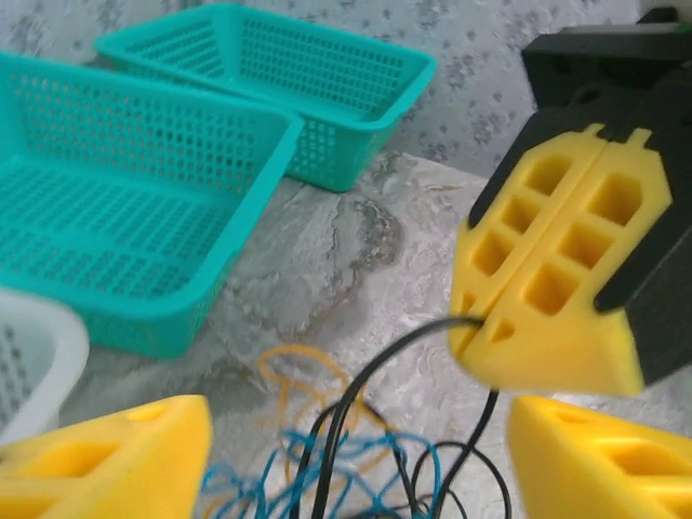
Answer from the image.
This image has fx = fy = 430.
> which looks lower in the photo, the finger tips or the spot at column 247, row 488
the spot at column 247, row 488
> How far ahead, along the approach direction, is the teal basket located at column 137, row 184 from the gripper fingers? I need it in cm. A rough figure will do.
~37 cm
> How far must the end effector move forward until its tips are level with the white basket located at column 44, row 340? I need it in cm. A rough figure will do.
~10 cm
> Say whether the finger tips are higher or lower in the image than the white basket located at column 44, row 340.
lower
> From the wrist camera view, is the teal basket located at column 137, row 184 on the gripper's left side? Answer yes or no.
yes
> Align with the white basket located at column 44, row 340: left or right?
left
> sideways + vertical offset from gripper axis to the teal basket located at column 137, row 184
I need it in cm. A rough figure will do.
left 23 cm, down 5 cm
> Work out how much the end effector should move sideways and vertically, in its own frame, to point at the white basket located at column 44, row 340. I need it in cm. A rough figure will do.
left 15 cm, down 5 cm
